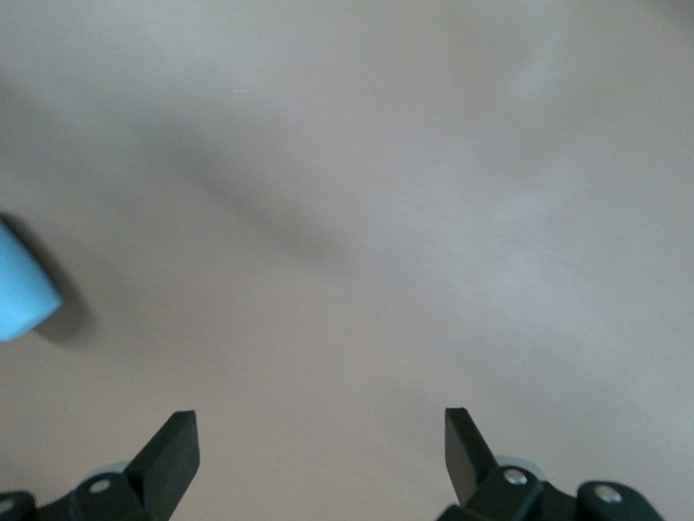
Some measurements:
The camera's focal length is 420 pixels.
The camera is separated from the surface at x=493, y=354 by 40.5 cm.
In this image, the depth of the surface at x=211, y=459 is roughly 42.9 cm.
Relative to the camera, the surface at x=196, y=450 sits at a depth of 14.8 cm.
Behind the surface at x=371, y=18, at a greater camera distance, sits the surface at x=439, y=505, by 8.7 cm.
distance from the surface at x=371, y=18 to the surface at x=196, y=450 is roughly 34.6 cm
